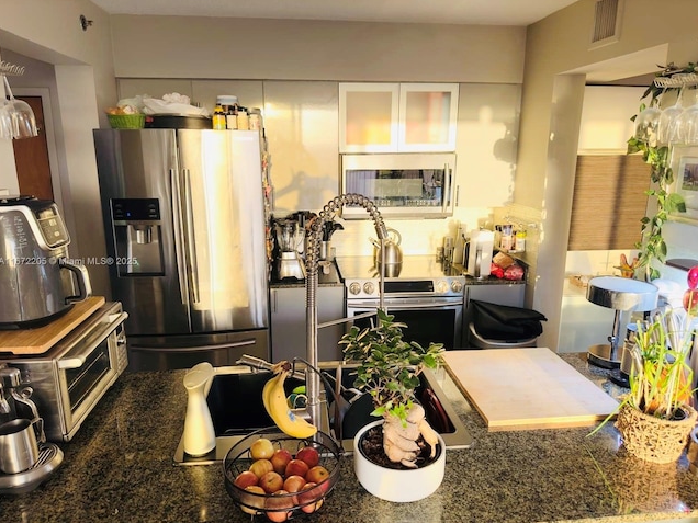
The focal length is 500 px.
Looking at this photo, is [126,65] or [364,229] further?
[364,229]

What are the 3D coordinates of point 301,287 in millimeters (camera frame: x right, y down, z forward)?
(-297, 164, 3077)

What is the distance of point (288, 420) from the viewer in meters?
1.20

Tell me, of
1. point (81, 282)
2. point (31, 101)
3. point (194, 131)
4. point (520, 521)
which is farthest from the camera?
point (31, 101)

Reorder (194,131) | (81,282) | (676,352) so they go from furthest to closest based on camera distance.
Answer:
(194,131), (81,282), (676,352)

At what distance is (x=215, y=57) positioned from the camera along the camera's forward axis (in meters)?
3.04

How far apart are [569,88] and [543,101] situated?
6.2 inches

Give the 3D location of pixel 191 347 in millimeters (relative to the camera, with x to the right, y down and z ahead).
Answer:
(-923, 502, 2900)

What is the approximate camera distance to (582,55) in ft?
8.80

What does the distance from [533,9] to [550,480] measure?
2.62m

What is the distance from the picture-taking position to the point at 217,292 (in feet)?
9.37

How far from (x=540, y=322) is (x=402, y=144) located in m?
1.46

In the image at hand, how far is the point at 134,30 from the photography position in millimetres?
2971

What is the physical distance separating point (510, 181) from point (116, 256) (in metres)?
2.58

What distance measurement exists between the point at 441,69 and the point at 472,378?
2266 mm

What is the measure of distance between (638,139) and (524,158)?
3.97 feet

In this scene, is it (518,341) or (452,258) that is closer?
(518,341)

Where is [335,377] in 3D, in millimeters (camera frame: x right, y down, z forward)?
(-46, 392, 1668)

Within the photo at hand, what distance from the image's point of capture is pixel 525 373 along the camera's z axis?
1695mm

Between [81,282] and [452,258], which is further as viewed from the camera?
[452,258]

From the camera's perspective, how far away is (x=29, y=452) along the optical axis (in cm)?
118

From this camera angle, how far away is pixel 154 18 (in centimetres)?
296

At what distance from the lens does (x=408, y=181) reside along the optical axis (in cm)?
330
